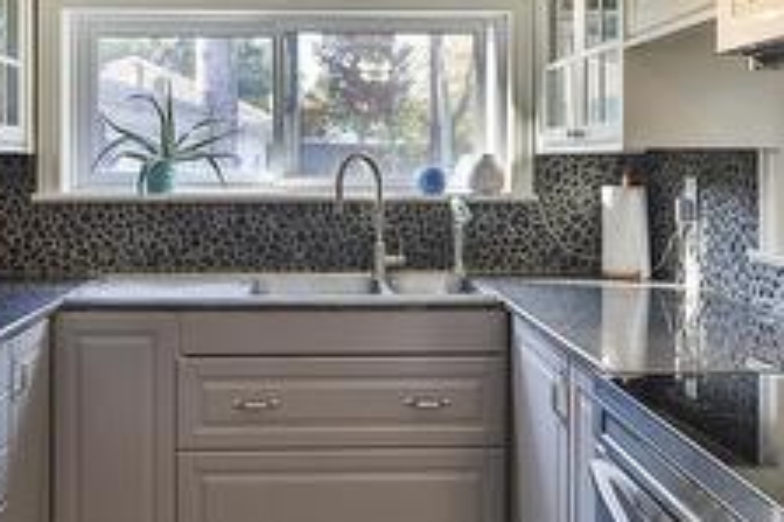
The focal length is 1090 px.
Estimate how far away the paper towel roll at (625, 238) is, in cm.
347.9
